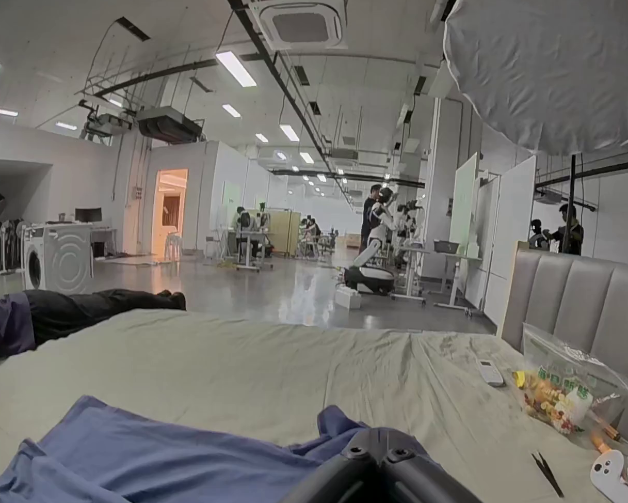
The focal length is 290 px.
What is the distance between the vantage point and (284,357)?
72.8 centimetres

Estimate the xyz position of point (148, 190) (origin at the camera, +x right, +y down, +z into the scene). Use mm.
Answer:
(-4428, -1742, 7142)

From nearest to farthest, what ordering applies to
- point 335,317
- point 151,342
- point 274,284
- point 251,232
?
point 151,342 → point 335,317 → point 274,284 → point 251,232

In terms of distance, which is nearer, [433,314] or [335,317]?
[335,317]

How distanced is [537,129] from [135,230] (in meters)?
8.17

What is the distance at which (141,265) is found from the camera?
5802 mm

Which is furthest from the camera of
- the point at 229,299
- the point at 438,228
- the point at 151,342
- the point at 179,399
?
the point at 438,228

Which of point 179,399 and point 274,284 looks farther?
point 274,284

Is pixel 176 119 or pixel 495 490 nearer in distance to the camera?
pixel 495 490

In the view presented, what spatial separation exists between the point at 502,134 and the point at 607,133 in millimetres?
442

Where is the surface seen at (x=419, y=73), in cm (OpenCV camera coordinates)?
(197.1, -391.3, 533.8)

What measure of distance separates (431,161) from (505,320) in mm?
5517

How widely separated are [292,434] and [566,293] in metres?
0.75

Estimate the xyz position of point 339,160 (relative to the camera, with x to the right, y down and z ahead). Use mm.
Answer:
(615, -2515, 7960)

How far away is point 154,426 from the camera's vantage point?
393 millimetres

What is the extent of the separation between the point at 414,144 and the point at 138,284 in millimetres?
6803

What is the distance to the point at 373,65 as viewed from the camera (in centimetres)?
587.8

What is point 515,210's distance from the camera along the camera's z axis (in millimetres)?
2434

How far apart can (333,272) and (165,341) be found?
5066 mm

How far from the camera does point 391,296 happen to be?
390.1 cm

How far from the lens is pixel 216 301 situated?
339.1 cm

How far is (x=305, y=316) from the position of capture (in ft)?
9.69

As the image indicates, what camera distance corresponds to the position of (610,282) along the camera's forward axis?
0.41m
